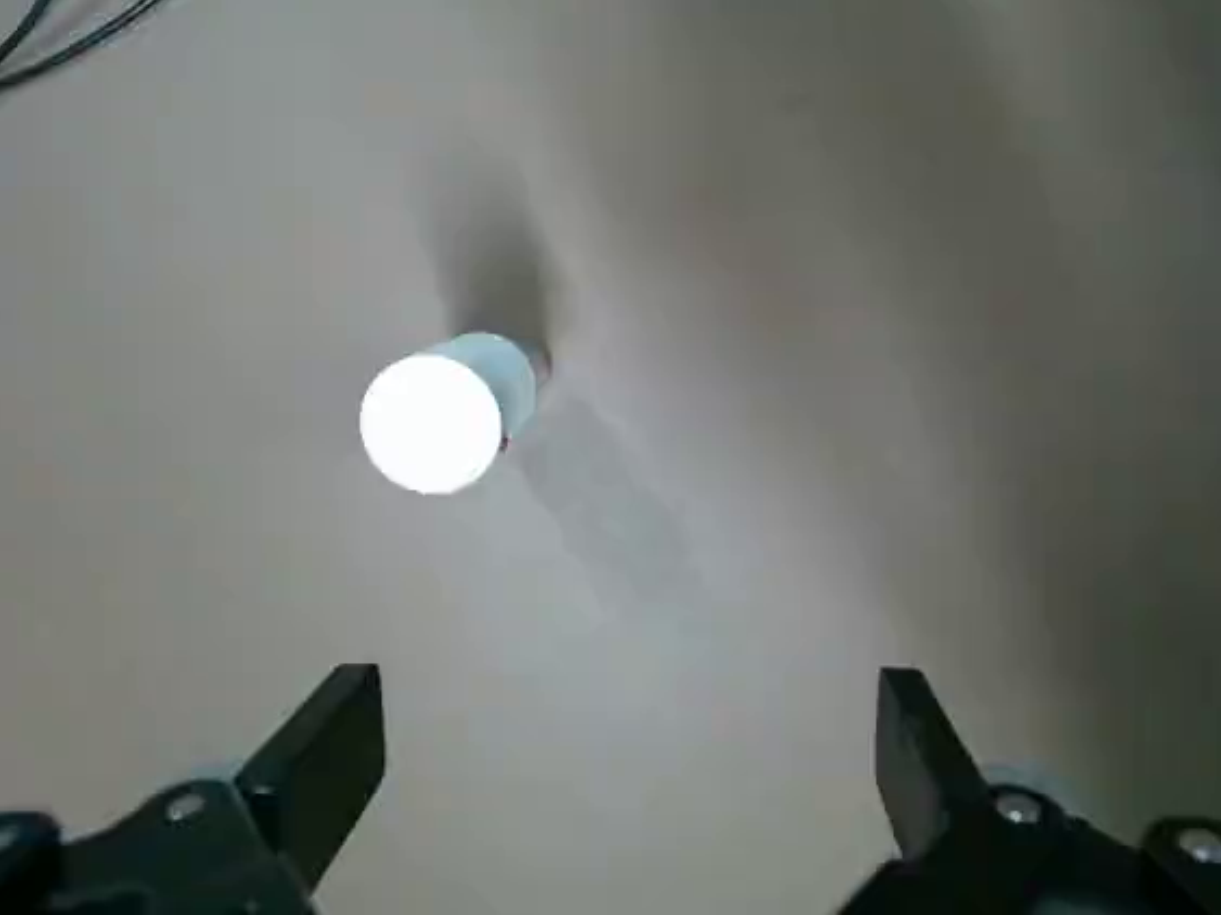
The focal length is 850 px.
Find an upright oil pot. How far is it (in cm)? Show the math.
Position in the image: (434, 419)
Edge pixels: (423, 353), (483, 473)
Size in pixels = √((483 - 423)² + (473 - 353)²) = 134 px
Actual size ≈ 5.7 cm
Distance from the camera = focal length × actual size / size in pixels = 850 × 5.7 / 134 = 36.2 cm
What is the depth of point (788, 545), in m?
0.555
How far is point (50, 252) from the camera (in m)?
0.501
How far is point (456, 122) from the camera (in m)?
0.501
